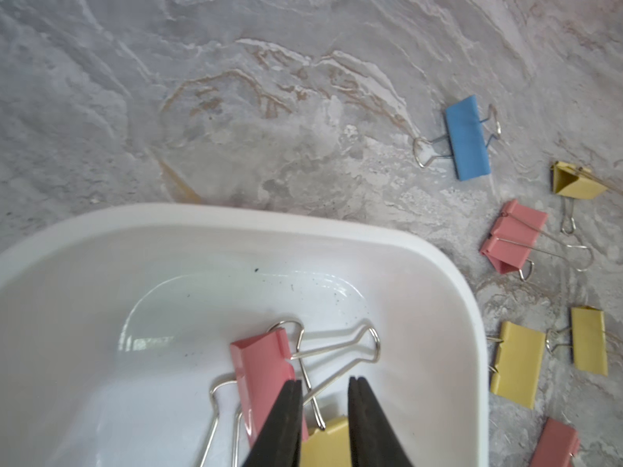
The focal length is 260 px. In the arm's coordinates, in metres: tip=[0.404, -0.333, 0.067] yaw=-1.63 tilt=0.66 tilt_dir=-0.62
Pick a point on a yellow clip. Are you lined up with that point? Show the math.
Yellow clip: pixel (520, 352)
Where the gripper would land if lowered straight down: (293, 350)
Gap right in the image ≈ 0.164 m
Gap up in the image ≈ -0.019 m
Image right, in the arm's axes = (cos(yaw), sin(yaw)) = (cos(-1.63), sin(-1.63)) = (-0.059, -0.998)
Image up, in the arm's axes = (-sin(yaw), cos(yaw)) = (0.998, -0.059)
Move = gap right × image right + gap up × image up = 0.164 × (-0.059, -0.998) + (-0.019) × (0.998, -0.059) = (-0.029, -0.163) m
Goal = tip + move = (0.404, -0.333) + (-0.029, -0.163) = (0.375, -0.496) m
Length of the move = √((-0.029)² + (-0.163)²) = 0.166 m
Lined up (within 0.02 m)? 0.166 ≥ 0.02, so no
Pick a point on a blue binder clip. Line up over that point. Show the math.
Blue binder clip: pixel (465, 135)
Where the gripper would land if lowered straight down: (293, 350)
Gap right in the image ≈ 0.115 m
Gap up in the image ≈ 0.121 m
Image right, in the arm's axes = (cos(yaw), sin(yaw)) = (cos(-1.63), sin(-1.63)) = (-0.059, -0.998)
Image up, in the arm's axes = (-sin(yaw), cos(yaw)) = (0.998, -0.059)
Move = gap right × image right + gap up × image up = 0.115 × (-0.059, -0.998) + 0.121 × (0.998, -0.059) = (0.114, -0.122) m
Goal = tip + move = (0.404, -0.333) + (0.114, -0.122) = (0.518, -0.455) m
Length of the move = √(0.114² + (-0.122)²) = 0.167 m
Lined up already (within 0.02 m)? 0.167 ≥ 0.02, so no
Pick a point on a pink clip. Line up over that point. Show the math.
Pink clip: pixel (558, 445)
Where the gripper would land if lowered straight down: (293, 350)
Gap right in the image ≈ 0.213 m
Gap up in the image ≈ -0.093 m
Image right, in the arm's axes = (cos(yaw), sin(yaw)) = (cos(-1.63), sin(-1.63)) = (-0.059, -0.998)
Image up, in the arm's axes = (-sin(yaw), cos(yaw)) = (0.998, -0.059)
Move = gap right × image right + gap up × image up = 0.213 × (-0.059, -0.998) + (-0.093) × (0.998, -0.059) = (-0.105, -0.207) m
Goal = tip + move = (0.404, -0.333) + (-0.105, -0.207) = (0.299, -0.540) m
Length of the move = √((-0.105)² + (-0.207)²) = 0.232 m
Lined up already (within 0.02 m)? 0.232 ≥ 0.02, so no
